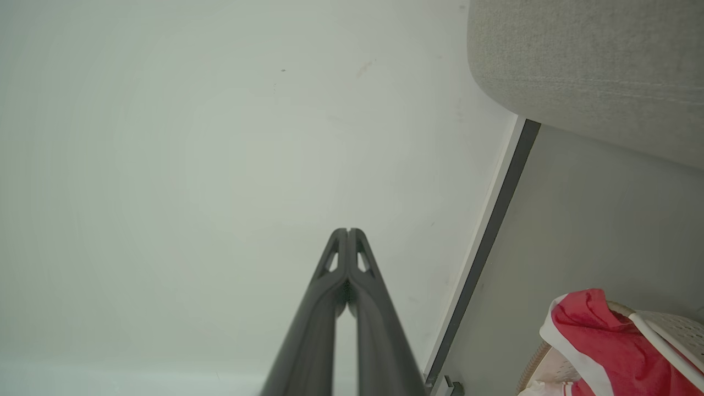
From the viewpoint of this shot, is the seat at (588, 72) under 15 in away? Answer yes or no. Yes
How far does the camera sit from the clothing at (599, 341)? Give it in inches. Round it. Approximately 13 in
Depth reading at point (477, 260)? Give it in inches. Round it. Approximately 32 in
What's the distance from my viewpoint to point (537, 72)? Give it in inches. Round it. Approximately 9 in
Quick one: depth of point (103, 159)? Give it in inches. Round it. Approximately 23 in
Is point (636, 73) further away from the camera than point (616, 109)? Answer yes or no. No
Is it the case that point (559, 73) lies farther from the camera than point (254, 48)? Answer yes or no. No
